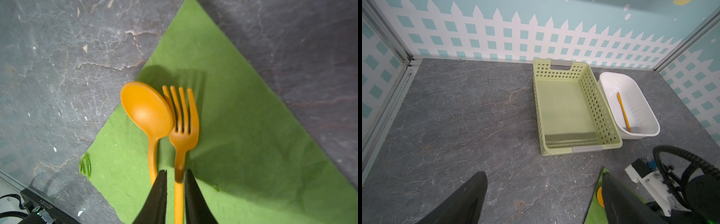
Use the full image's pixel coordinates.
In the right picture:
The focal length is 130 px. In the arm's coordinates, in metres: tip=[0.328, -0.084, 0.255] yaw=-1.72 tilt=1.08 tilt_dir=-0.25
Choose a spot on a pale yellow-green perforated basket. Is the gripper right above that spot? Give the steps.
Pale yellow-green perforated basket: at (592, 100)
Going straight down, the gripper lands at: (522, 194)
Error right in the picture ≈ 0.217 m
Error up in the picture ≈ 0.255 m
Picture right, in the arm's axes = (cos(yaw), sin(yaw)) = (cos(-1.72), sin(-1.72)) = (-0.149, -0.989)
Picture up, in the arm's axes = (-sin(yaw), cos(yaw)) = (0.989, -0.149)
Move = error right · picture right + error up · picture up = 0.217 · (-0.149, -0.989) + 0.255 · (0.989, -0.149) = (0.220, -0.253) m
Target = tip + move = (0.328, -0.084) + (0.220, -0.253) = (0.548, -0.337) m
Distance to move = √(0.220² + (-0.253)²) = 0.335 m
Lined up (within 0.02 m)? 0.335 ≥ 0.02, so no
